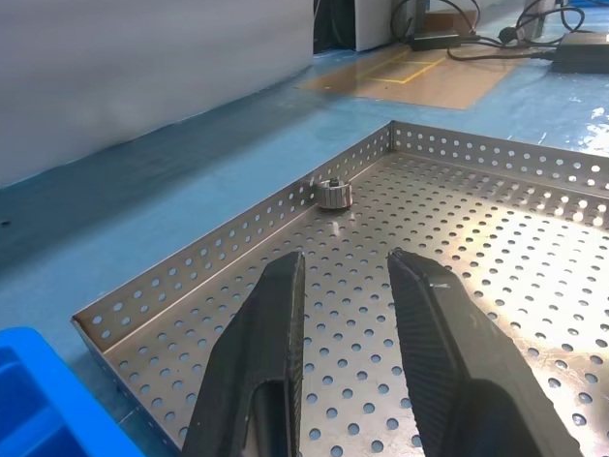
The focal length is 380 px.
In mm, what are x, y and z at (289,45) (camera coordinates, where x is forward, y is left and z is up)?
(752, 29, 366)

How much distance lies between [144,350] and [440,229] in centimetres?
24.9

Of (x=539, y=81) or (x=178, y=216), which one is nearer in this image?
(x=178, y=216)

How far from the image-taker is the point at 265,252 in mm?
325

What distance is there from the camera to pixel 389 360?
8.82 inches

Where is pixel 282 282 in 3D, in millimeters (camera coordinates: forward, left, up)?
(79, 5, -11)

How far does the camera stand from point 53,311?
0.29m

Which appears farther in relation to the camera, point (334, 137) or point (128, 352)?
point (334, 137)

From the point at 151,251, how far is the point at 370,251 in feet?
0.64

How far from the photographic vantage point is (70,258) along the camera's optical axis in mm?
346

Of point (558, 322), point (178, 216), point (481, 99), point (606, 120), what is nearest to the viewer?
point (558, 322)

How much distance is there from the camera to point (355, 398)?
0.21m

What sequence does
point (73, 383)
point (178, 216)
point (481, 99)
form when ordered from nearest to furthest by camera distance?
point (73, 383) < point (178, 216) < point (481, 99)

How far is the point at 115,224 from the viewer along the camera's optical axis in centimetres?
38.8

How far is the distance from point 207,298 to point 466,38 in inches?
35.60

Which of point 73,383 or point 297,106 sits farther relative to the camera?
point 297,106

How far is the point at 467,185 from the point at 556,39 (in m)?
0.73

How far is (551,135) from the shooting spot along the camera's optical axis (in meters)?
0.45

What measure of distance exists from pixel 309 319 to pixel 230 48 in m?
0.55

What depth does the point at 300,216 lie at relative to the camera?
0.36 metres

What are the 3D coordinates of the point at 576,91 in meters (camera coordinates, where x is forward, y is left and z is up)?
(0.577, -0.422, 0.213)

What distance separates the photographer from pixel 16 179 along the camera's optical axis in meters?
0.47

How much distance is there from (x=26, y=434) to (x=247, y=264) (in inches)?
6.84
